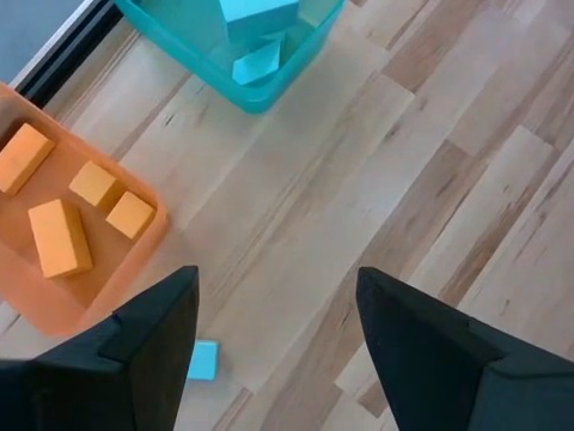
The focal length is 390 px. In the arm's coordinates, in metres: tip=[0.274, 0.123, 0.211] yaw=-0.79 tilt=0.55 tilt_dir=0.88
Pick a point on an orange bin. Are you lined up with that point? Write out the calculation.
Orange bin: pixel (31, 228)
Where the gripper would land: (278, 293)
Offset right in the picture ≈ -0.202 m
Offset up in the picture ≈ 0.052 m
Picture right, in the arm's axes = (cos(yaw), sin(yaw)) = (cos(-0.79), sin(-0.79)) = (0.704, -0.710)
Picture up, in the arm's axes = (-sin(yaw), cos(yaw)) = (0.710, 0.704)
Move = offset right × picture right + offset up × picture up = -0.202 × (0.704, -0.710) + 0.052 × (0.710, 0.704) = (-0.105, 0.180) m
Goal = tip + move = (0.274, 0.123) + (-0.105, 0.180) = (0.169, 0.303) m
Length of the move = √((-0.105)² + 0.180²) = 0.208 m
Lined up (within 0.02 m)? 0.208 ≥ 0.02, so no
